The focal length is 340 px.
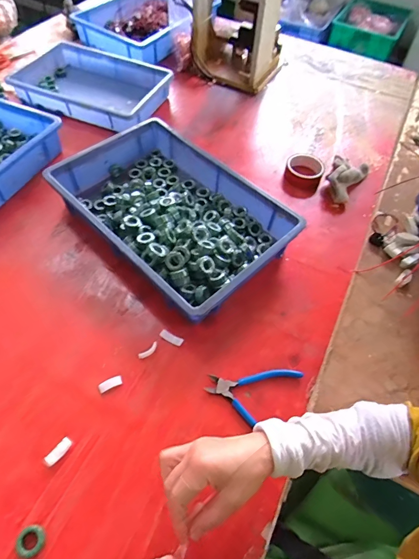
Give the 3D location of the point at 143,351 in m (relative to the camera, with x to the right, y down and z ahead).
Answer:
(-0.105, 0.115, 0.541)

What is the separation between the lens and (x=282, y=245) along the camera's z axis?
601 millimetres

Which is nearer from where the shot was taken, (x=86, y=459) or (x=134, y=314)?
(x=86, y=459)

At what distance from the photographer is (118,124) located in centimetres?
82.8

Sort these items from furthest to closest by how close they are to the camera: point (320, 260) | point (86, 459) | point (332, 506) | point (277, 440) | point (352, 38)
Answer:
point (352, 38) > point (320, 260) > point (332, 506) > point (86, 459) > point (277, 440)

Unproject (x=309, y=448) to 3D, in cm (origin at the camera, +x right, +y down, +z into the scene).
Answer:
(11.2, 18.8, 37.6)

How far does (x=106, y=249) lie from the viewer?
0.665 m

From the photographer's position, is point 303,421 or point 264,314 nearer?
point 303,421

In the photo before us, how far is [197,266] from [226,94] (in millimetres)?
692

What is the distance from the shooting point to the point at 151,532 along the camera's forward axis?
1.391ft

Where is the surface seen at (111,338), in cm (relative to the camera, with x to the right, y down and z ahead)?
(-16.0, 9.6, 55.4)

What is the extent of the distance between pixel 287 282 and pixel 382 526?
40.6cm

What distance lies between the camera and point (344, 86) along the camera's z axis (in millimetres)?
1030

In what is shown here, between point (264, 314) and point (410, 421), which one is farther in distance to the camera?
point (264, 314)

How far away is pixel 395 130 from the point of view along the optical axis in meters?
0.936

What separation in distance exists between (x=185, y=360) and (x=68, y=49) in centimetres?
97.8

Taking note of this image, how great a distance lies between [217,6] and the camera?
1.180m

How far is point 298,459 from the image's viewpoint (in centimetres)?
36.7

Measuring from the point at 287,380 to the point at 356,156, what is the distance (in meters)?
0.621

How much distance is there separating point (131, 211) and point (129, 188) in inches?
4.74

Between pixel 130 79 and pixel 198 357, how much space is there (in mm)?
835

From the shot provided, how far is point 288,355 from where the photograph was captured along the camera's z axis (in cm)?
56.5

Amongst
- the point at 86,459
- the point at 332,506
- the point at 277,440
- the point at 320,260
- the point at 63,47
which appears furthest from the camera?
the point at 63,47
